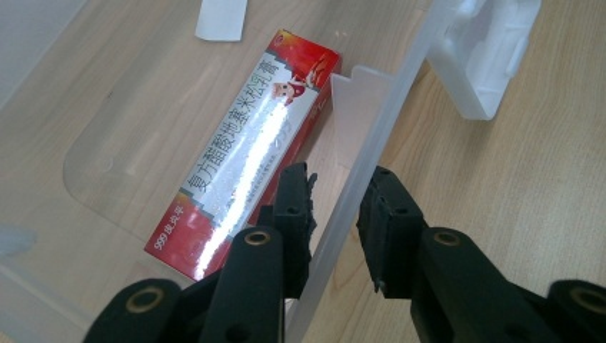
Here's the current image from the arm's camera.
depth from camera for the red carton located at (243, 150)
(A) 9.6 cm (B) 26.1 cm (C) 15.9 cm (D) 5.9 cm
(C)

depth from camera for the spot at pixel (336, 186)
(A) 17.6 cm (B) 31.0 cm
(A)

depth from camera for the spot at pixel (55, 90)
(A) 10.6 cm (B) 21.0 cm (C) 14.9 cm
(B)

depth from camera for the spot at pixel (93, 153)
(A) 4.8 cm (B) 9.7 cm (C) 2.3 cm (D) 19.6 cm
(D)

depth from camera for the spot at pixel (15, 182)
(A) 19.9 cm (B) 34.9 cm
(A)

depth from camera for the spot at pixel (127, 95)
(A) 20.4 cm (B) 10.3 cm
(A)

